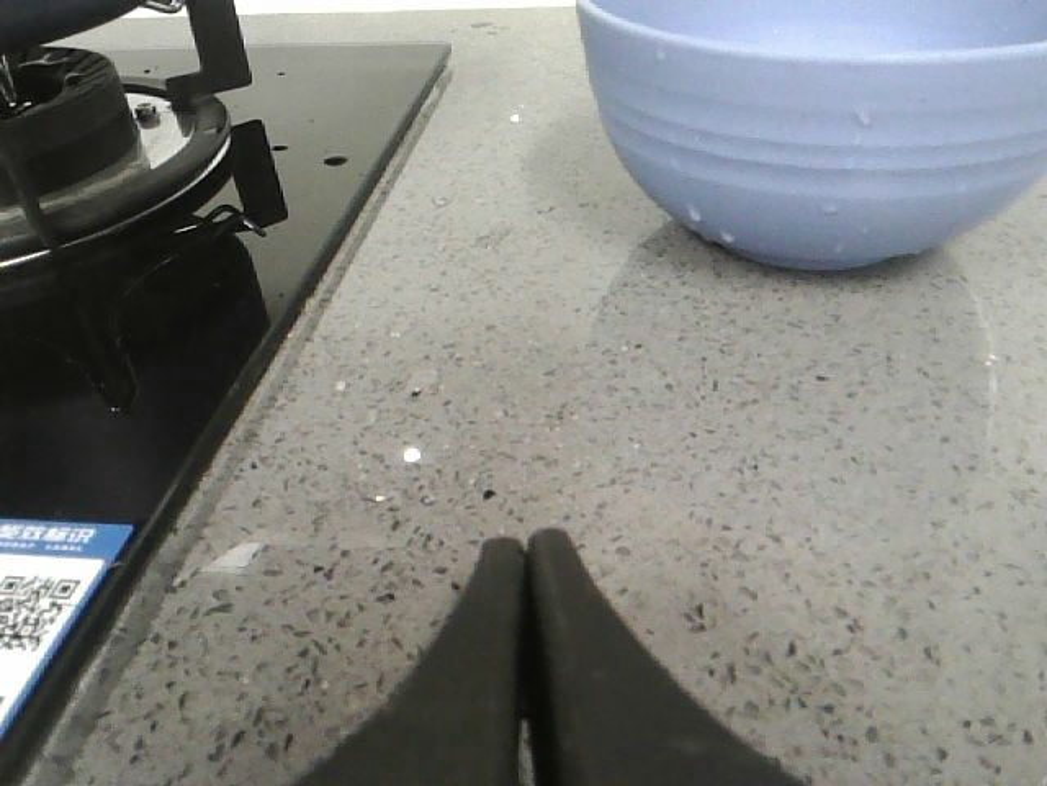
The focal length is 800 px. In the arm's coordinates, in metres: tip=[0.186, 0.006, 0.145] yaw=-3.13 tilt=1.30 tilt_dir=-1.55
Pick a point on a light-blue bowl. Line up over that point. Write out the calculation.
Light-blue bowl: pixel (820, 135)
Going straight down, the gripper lands at: (545, 709)
Gap right in the picture ≈ 0.068 m
Gap up in the picture ≈ 0.100 m
Picture right, in the arm's axes = (cos(yaw), sin(yaw)) = (cos(-3.13), sin(-3.13)) = (-1.000, -0.012)
Picture up, in the arm's axes = (-sin(yaw), cos(yaw)) = (0.012, -1.000)
Move = gap right × picture right + gap up × picture up = 0.068 × (-1.000, -0.012) + 0.100 × (0.012, -1.000) = (-0.067, -0.101) m
New position = tip + move = (0.186, 0.006) + (-0.067, -0.101) = (0.119, -0.095) m
Length of the move = √((-0.067)² + (-0.101)²) = 0.121 m
Already lined up (within 0.02 m)? 0.121 ≥ 0.02, so no
